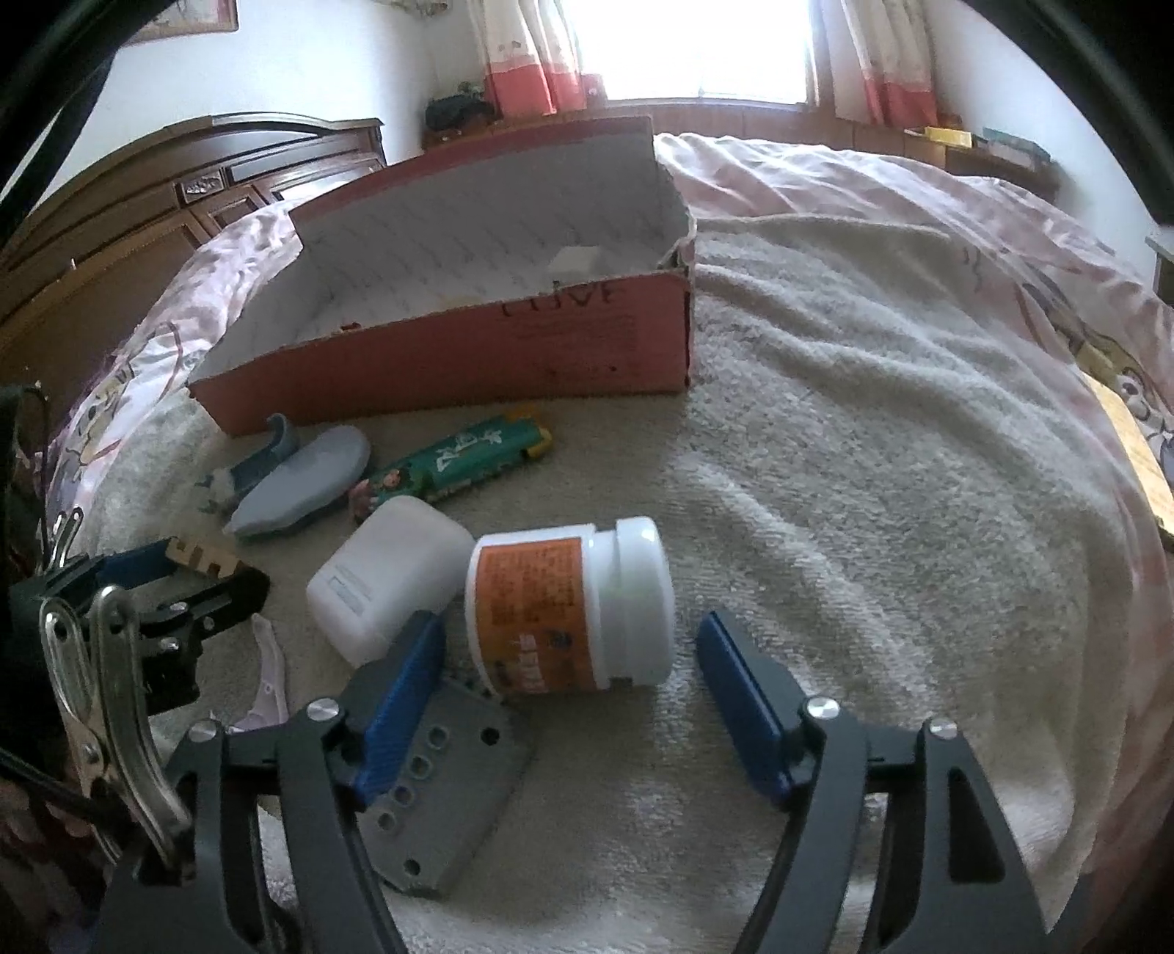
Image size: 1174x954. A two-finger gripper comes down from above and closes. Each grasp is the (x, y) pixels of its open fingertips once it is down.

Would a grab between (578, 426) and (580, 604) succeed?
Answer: No

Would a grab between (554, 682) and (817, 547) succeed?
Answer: No

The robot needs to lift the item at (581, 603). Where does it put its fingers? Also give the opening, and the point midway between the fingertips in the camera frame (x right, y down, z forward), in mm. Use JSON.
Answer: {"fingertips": [[576, 790], [600, 500]], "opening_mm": 81, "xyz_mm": [6, 33, 111]}

